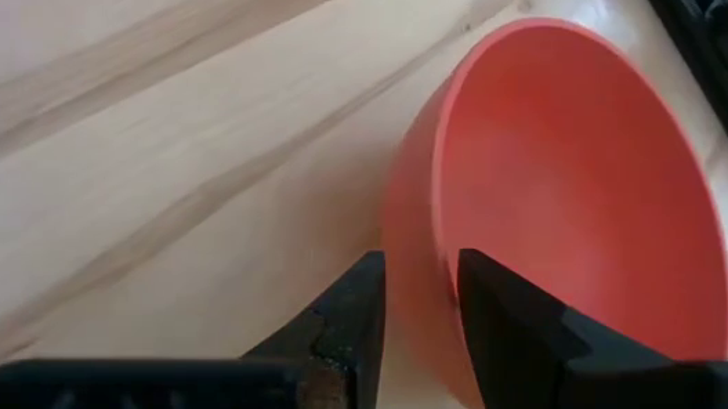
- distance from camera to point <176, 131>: 15.8 cm
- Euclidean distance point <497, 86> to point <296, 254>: 10.0 cm
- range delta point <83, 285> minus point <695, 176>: -4.3 cm
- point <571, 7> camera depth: 29.9 cm
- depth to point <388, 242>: 12.8 cm
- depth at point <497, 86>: 17.0 cm
